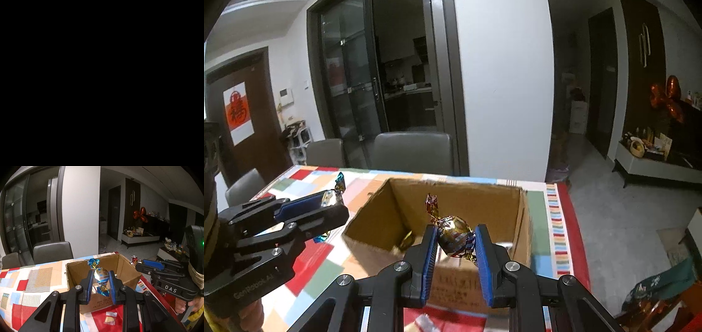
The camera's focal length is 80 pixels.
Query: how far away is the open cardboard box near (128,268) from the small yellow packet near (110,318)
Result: I get 213 mm.
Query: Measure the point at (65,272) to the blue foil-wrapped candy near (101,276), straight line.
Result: My estimate is 394 mm.
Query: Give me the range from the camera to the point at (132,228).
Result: Looks like 2395 mm.
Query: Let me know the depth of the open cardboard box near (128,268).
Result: About 301 mm.
